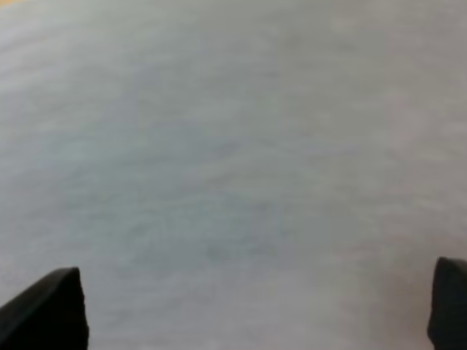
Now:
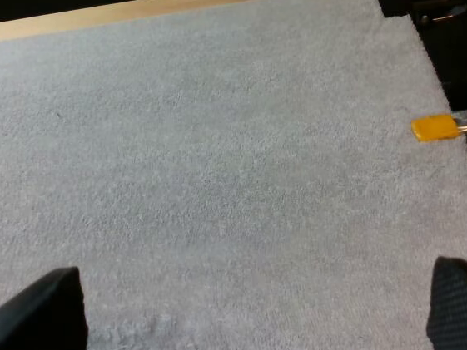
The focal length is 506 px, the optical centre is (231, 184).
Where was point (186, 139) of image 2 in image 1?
[295, 126]
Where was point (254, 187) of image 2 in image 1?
[393, 200]
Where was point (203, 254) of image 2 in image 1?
[342, 296]
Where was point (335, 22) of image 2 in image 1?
out of view
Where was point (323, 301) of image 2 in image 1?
out of view
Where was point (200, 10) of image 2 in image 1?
out of view
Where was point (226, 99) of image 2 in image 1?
[339, 63]
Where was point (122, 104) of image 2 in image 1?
[209, 77]
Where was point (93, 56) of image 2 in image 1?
[160, 4]
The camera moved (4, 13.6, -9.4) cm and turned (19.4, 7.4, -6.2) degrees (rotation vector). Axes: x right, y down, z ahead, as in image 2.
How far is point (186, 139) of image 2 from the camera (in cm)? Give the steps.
Match in image 1: (295, 126)
Lens distortion: small
Without the rotation = (295, 126) rotated by (-19.4, -7.4, 6.2) degrees = (226, 303)
Parallax in y = 303 - 139 = 164 px
Pixels from centre = 303 - 184 = 119 px
Depth = (focal length × move down - pixels from centre × move ahead) / parallax = (506 × 13.6 - 119 × (-9.4)) / 164 = (6881.6 - (-1118.6)) / 164 = 8000.2 / 164 = 48.8 cm
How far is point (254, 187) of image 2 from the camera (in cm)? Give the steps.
Match in image 1: (393, 200)
Lens distortion: small
Without the rotation = (393, 200) rotated by (-19.4, -7.4, 6.2) degrees = (320, 392)
Parallax in y = 392 - 187 = 205 px
Pixels from centre = 392 - 184 = 208 px
Depth = (focal length × move down - pixels from centre × move ahead) / parallax = (506 × 13.6 - 208 × (-9.4)) / 205 = (6881.6 - (-1955.2)) / 205 = 8836.8 / 205 = 43.1 cm
